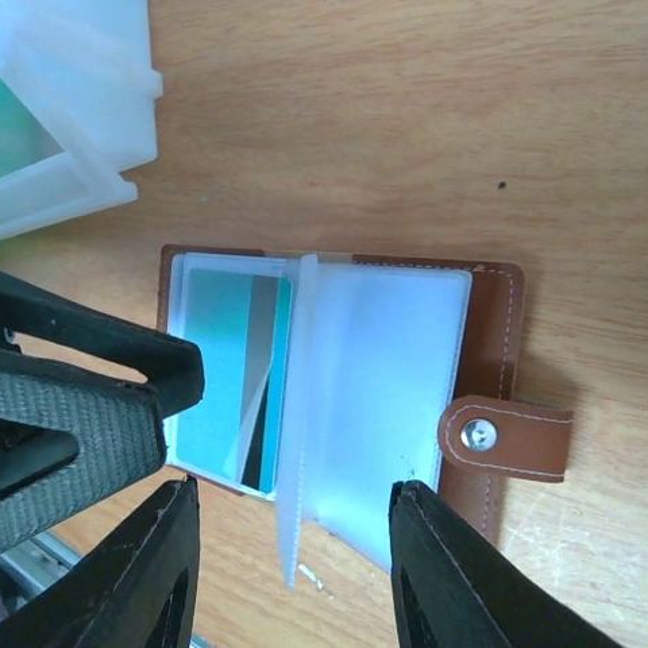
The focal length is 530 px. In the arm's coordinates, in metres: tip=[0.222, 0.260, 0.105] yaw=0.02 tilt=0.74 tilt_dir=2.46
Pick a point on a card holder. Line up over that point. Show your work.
Card holder: at (529, 439)
Going straight down, the gripper lands at: (436, 437)
Error right in the picture ≈ 0.023 m
Error up in the picture ≈ 0.001 m
Picture right, in the arm's axes = (cos(yaw), sin(yaw)) = (cos(0.02), sin(0.02)) = (1.000, 0.020)
Picture up, in the arm's axes = (-sin(yaw), cos(yaw)) = (-0.020, 1.000)
Move = error right × picture right + error up × picture up = 0.023 × (1.000, 0.020) + 0.001 × (-0.020, 1.000) = (0.023, 0.001) m
Goal = tip + move = (0.222, 0.260) + (0.023, 0.001) = (0.245, 0.261) m
Length of the move = √(0.023² + 0.001²) = 0.023 m
Lined up to begin with (within 0.02 m)? 0.023 ≥ 0.02, so no
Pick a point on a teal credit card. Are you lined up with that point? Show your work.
Teal credit card: at (238, 313)
Going straight down, the gripper lands at: (436, 437)
Error right in the picture ≈ -0.087 m
Error up in the picture ≈ 0.037 m
Picture right, in the arm's axes = (cos(yaw), sin(yaw)) = (cos(0.02), sin(0.02)) = (1.000, 0.020)
Picture up, in the arm's axes = (-sin(yaw), cos(yaw)) = (-0.020, 1.000)
Move = error right × picture right + error up × picture up = -0.087 × (1.000, 0.020) + 0.037 × (-0.020, 1.000) = (-0.088, 0.035) m
Goal = tip + move = (0.222, 0.260) + (-0.088, 0.035) = (0.134, 0.295) m
Length of the move = √((-0.088)² + 0.035²) = 0.095 m
Lined up (within 0.02 m)? 0.095 ≥ 0.02, so no
